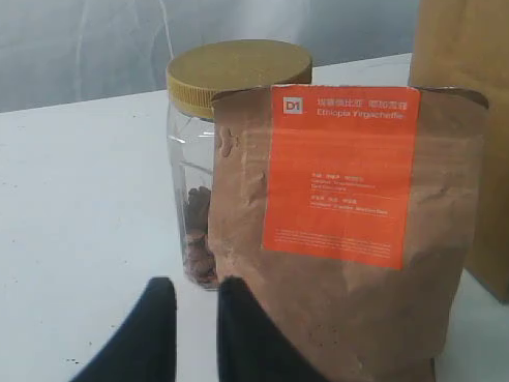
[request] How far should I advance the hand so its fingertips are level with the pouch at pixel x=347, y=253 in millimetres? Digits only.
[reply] 121
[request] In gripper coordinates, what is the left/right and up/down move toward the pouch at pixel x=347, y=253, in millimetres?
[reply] right 75 / down 51
